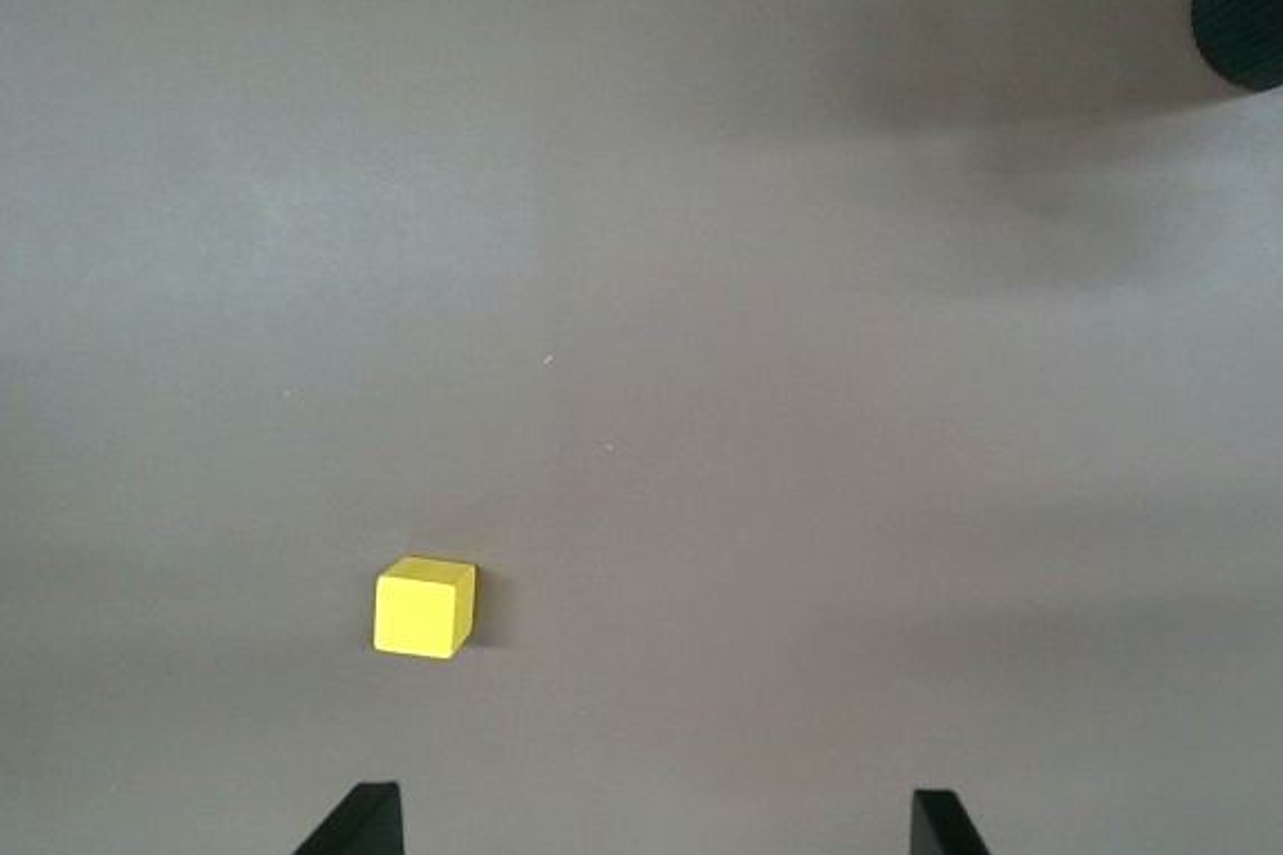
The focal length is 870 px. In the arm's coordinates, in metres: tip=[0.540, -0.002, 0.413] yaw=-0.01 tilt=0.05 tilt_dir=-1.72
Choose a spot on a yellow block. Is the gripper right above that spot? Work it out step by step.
Yellow block: pixel (426, 609)
Where the gripper would land: (704, 481)
Gap right in the image ~ -0.173 m
Gap up in the image ~ -0.072 m
Image right, in the arm's axes = (cos(yaw), sin(yaw)) = (cos(-0.01), sin(-0.01)) = (1.000, -0.010)
Image up, in the arm's axes = (-sin(yaw), cos(yaw)) = (0.010, 1.000)
Move = gap right * image right + gap up * image up = -0.173 * (1.000, -0.010) + (-0.072) * (0.010, 1.000) = (-0.174, -0.070) m
Target = tip + move = (0.540, -0.002) + (-0.174, -0.070) = (0.366, -0.072) m
Length of the move = sqrt((-0.174)**2 + (-0.070)**2) = 0.188 m
Lined up (within 0.02 m)? 0.188 >= 0.02, so no
